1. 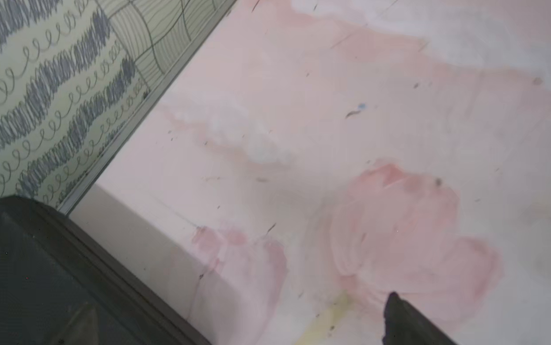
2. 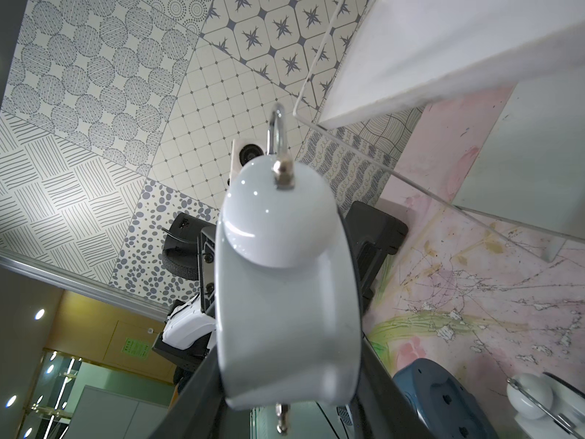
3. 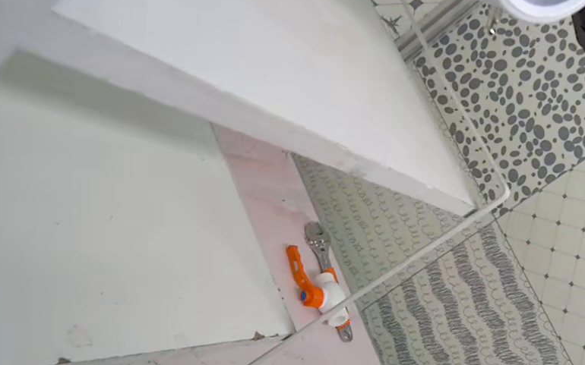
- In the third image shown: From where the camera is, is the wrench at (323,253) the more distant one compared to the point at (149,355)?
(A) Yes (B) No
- A
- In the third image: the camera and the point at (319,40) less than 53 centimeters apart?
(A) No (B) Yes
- B
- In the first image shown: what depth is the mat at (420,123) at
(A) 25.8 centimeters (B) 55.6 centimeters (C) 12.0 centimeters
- A
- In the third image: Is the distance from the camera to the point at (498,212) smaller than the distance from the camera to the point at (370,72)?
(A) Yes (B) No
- B
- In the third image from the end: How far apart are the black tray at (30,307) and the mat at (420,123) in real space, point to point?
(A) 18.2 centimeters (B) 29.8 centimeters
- B
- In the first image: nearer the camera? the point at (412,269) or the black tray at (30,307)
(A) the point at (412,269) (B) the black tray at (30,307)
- B
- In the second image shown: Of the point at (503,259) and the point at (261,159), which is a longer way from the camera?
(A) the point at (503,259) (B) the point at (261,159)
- A
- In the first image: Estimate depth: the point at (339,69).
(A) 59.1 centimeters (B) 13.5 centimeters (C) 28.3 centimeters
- C
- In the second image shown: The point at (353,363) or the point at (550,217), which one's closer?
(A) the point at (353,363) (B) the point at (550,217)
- A
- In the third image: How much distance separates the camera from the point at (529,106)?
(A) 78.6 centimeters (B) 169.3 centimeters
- A
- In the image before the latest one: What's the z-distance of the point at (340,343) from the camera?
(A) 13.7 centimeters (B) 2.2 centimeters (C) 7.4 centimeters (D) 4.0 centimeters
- C
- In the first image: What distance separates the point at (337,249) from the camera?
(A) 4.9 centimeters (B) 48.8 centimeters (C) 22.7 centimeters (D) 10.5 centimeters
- C
